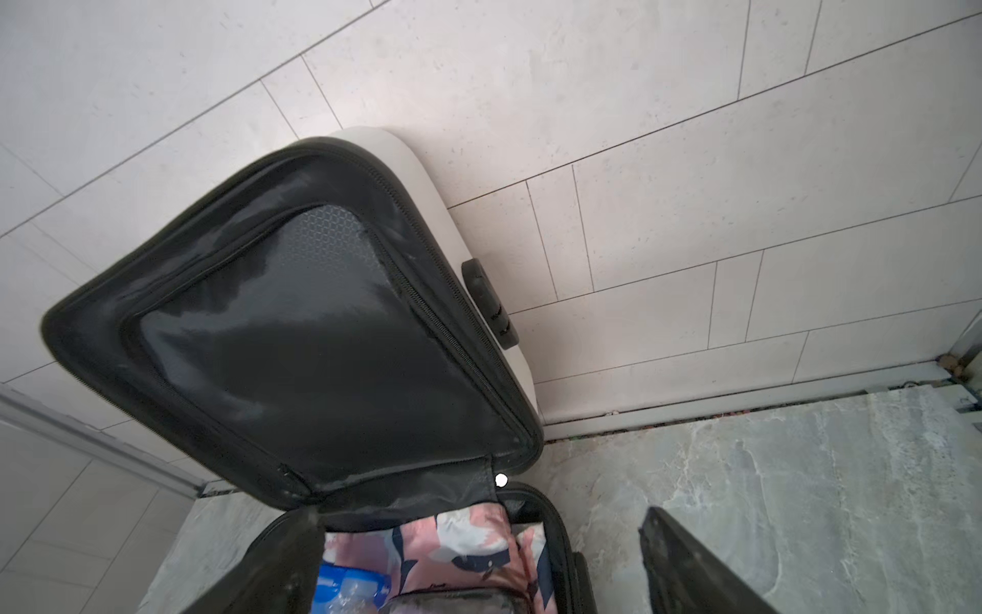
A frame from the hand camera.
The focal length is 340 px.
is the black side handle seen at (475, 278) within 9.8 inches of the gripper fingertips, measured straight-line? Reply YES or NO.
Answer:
YES
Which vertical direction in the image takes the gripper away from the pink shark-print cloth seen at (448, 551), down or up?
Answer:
up
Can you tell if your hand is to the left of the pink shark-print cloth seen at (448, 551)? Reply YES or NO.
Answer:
NO
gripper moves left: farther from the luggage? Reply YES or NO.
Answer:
NO
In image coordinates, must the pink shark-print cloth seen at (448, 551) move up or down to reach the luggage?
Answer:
up
